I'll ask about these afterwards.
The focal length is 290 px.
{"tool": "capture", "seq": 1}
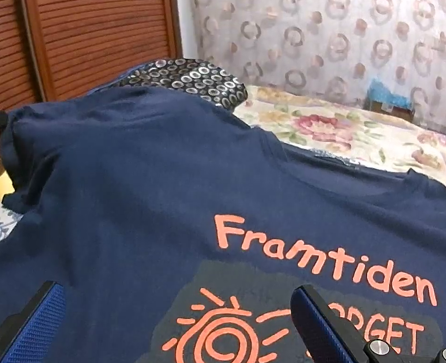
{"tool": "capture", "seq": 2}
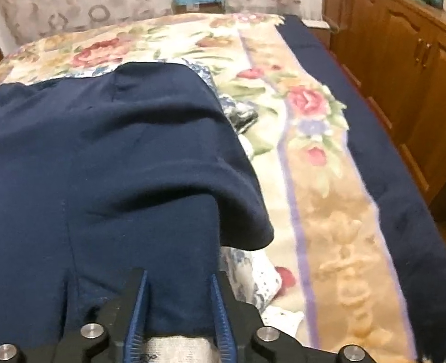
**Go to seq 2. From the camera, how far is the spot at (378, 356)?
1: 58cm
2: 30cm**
2

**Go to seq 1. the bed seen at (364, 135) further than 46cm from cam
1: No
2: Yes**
2

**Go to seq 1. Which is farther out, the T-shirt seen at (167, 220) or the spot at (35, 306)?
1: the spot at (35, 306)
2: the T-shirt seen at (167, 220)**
2

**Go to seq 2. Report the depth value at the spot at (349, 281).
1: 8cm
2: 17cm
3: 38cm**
3

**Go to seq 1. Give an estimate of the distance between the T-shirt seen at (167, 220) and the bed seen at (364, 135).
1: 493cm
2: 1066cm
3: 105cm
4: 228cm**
3

